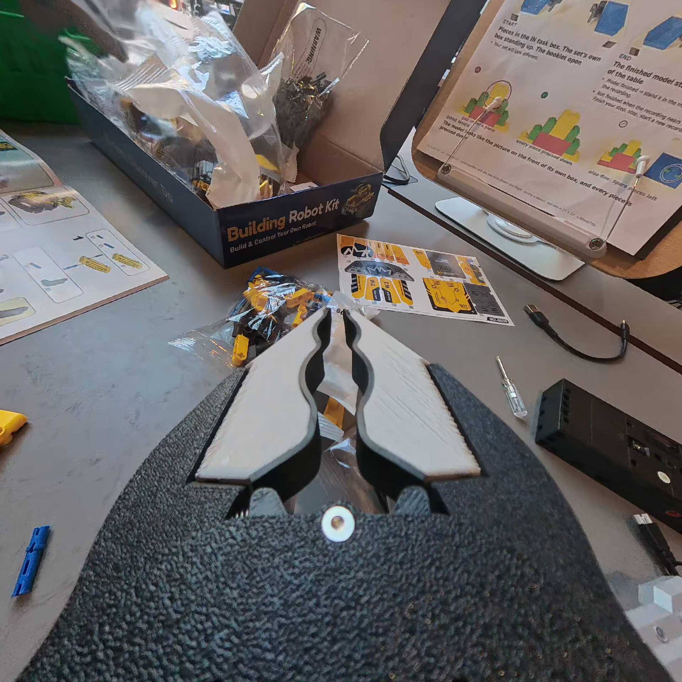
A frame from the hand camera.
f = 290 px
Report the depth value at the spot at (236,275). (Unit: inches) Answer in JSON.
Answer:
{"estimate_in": 10.7}
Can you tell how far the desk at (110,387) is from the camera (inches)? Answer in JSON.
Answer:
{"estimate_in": 7.1}
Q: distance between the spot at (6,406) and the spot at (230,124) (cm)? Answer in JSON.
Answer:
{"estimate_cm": 24.4}
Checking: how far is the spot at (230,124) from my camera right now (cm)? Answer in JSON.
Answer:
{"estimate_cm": 23.0}
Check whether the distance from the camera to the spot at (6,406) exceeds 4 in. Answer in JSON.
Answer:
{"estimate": true}
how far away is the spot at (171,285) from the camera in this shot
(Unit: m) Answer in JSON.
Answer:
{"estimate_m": 0.246}
